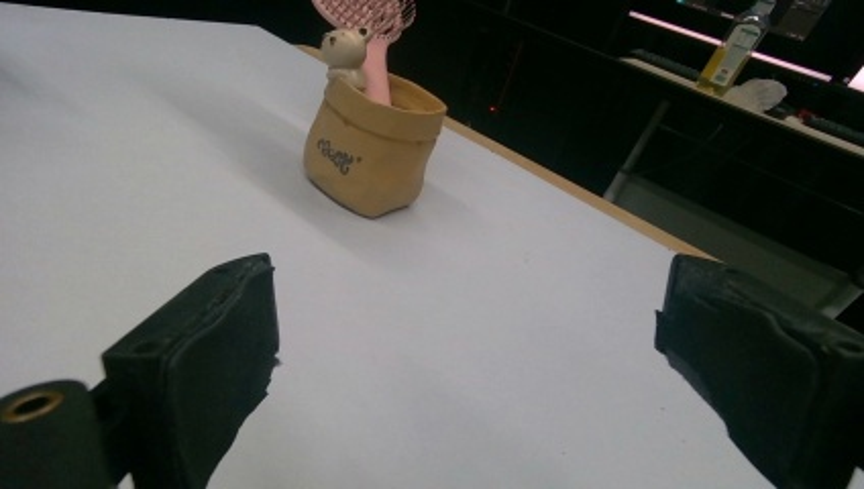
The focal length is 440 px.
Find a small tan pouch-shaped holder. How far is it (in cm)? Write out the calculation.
Pixel: (369, 139)
Endpoints: (314, 124), (424, 160)
Apparent size = √((424 − 314)² + (160 − 124)²) = 116 px
Actual size ≈ 7.5 cm
Depth = focal length × actual size / apparent size = 440 × 7.5 / 116 = 28.4 cm
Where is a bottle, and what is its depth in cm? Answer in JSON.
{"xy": [750, 23], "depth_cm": 103.7}
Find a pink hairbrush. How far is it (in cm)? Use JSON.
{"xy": [394, 21], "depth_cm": 30.4}
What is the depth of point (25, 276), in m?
0.181
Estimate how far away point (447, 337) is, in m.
0.227
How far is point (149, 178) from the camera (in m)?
0.260
